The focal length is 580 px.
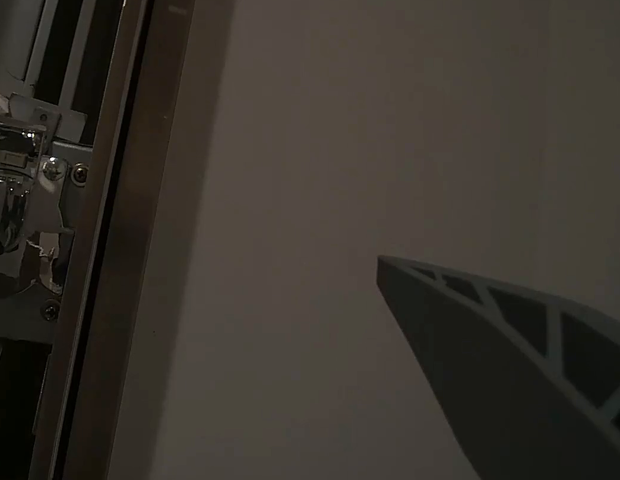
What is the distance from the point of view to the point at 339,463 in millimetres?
372

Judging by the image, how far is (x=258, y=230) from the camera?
1.152 feet

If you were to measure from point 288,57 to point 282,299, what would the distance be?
14.8 cm

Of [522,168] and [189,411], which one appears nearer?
[189,411]

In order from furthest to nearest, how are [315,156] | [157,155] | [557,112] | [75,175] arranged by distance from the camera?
[557,112] > [315,156] > [157,155] > [75,175]

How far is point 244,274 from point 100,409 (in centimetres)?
10.9

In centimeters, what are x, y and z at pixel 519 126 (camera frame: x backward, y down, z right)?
(-39.8, -7.3, 14.1)

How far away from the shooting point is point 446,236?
1.267 ft

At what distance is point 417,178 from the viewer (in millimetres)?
379

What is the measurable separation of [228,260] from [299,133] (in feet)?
0.290

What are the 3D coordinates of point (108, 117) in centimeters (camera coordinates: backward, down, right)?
(-26.8, -5.7, -9.7)

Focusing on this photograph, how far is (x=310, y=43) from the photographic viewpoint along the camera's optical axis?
356 millimetres

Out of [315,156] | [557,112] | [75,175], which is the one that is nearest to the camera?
[75,175]

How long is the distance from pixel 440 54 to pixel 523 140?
0.079 m

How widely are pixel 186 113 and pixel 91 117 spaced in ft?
0.207

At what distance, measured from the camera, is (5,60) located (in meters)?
0.276

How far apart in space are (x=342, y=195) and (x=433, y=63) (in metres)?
0.108

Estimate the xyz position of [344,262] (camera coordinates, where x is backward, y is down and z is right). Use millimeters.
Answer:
(-367, 15, 22)

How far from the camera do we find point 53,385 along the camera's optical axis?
26.6 centimetres

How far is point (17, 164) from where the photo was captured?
0.259 meters

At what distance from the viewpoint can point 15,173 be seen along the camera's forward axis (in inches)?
10.19

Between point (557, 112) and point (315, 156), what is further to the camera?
point (557, 112)

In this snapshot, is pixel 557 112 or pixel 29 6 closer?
pixel 29 6
